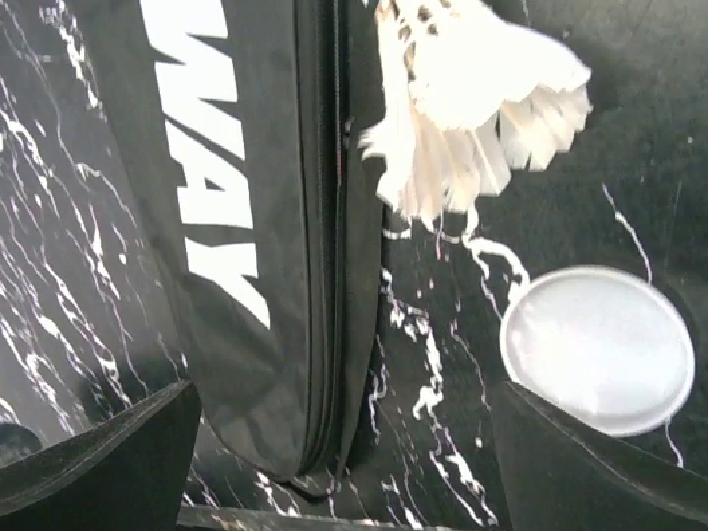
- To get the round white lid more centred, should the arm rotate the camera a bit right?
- yes
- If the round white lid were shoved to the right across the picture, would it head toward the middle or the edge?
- the edge
